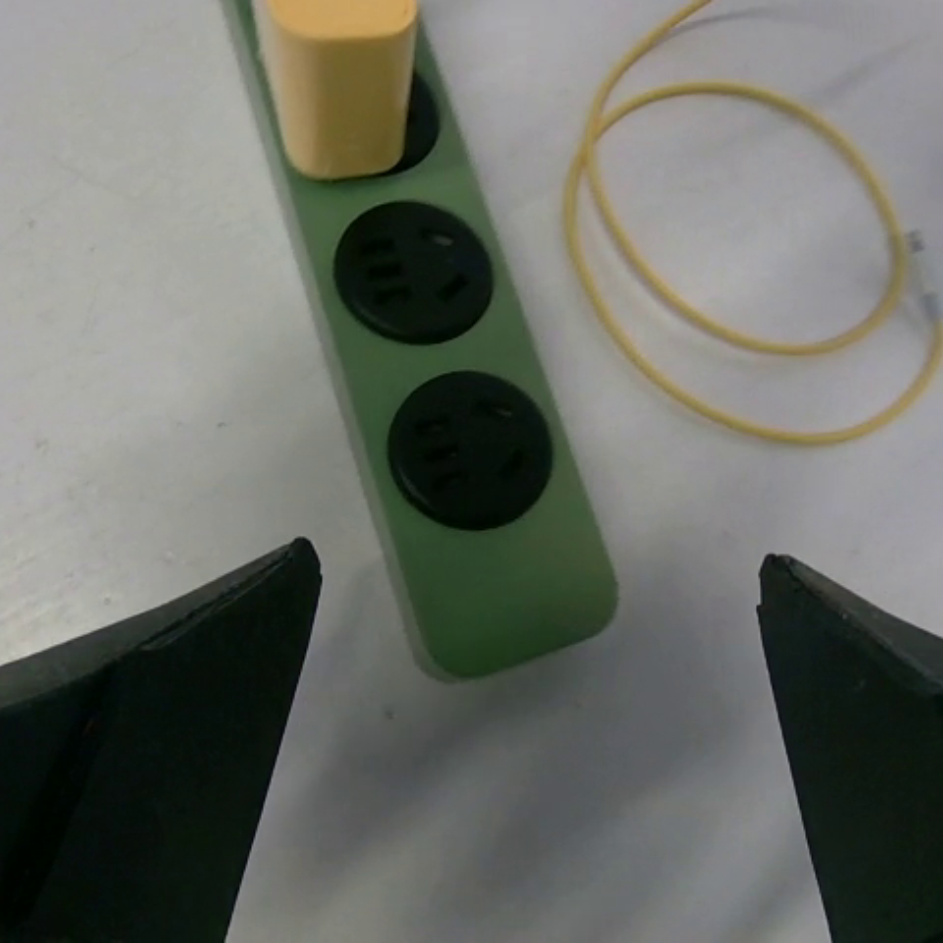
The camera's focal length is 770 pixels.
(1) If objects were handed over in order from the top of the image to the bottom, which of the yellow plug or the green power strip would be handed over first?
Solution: The yellow plug.
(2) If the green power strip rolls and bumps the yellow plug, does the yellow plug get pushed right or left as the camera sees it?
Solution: Left.
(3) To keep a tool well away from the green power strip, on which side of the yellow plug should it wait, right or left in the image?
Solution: Left.
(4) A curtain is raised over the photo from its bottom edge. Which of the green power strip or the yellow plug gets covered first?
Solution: The green power strip.
